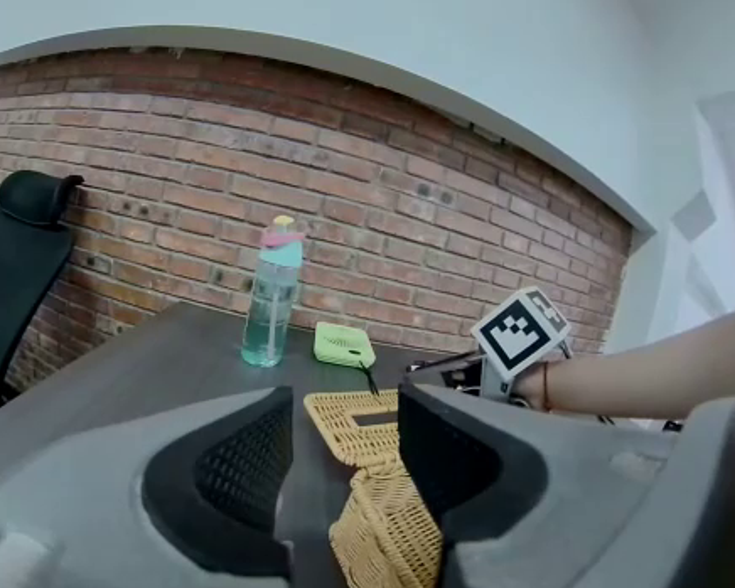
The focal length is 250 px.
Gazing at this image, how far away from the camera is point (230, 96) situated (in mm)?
494

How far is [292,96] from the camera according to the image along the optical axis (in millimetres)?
529

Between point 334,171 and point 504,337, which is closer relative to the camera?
point 504,337

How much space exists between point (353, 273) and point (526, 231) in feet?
1.954

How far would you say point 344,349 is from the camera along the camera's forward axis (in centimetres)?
55.2

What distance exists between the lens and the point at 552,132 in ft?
1.812

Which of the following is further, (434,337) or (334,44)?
(434,337)

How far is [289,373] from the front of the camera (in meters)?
0.458

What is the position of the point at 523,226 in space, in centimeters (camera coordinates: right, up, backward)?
(51.8, 21.2, -75.0)

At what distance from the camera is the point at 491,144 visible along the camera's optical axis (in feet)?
2.179

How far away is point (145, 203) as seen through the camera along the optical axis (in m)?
0.513

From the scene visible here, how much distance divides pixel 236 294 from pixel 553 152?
39.04 inches

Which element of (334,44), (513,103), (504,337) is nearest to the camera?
(504,337)

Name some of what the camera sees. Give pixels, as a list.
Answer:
- box (391, 560)

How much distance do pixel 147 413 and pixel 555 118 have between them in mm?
1100

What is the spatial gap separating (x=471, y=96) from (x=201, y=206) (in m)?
0.736

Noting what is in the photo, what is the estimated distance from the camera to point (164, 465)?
49 mm

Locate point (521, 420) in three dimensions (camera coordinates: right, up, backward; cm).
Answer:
(5.3, -4.5, -7.8)
